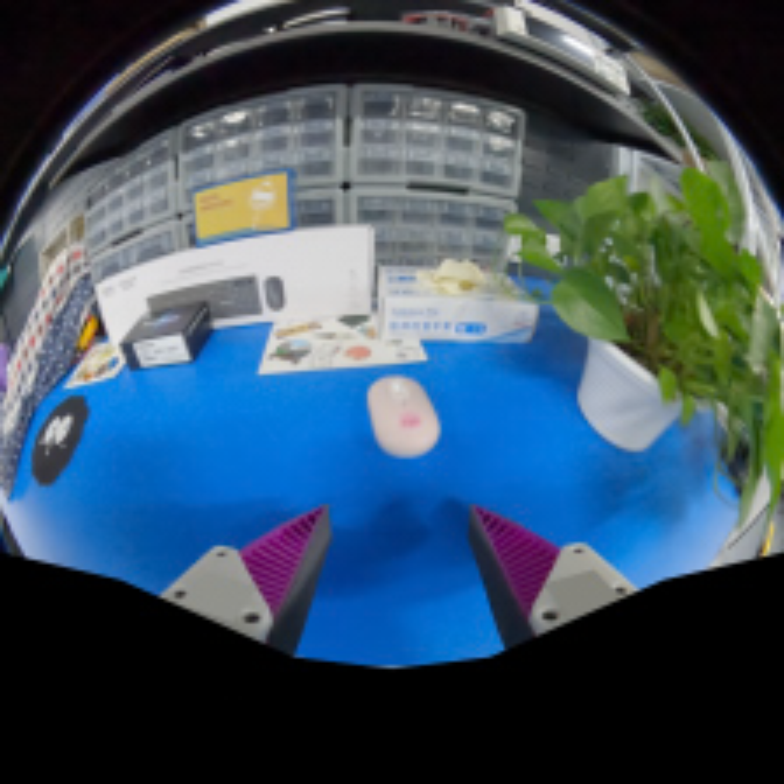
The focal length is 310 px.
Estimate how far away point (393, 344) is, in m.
0.41
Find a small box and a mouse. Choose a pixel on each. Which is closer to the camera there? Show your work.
Small box: at (495, 313), depth ≈ 39.3 cm
Mouse: at (404, 421), depth ≈ 25.7 cm
Comparison: 25.7 < 39.3
Answer: mouse
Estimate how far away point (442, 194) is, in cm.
40.8
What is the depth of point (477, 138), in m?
0.34
